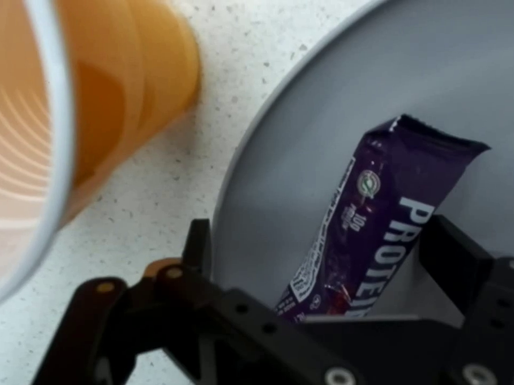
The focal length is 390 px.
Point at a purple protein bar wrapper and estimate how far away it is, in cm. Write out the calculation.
Position in the image: (367, 235)
Opposite edges: (335, 194), (410, 250)
Size in the image = √((410 − 335)² + (250 − 194)²) = 94 px
Actual size ≈ 3.5 cm
Depth = focal length × actual size / size in the image = 390 × 3.5 / 94 = 14.5 cm
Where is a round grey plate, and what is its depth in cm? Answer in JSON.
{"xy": [265, 214], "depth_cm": 17.6}
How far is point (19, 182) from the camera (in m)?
0.119
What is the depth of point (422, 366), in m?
0.079
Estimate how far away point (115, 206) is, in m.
0.196
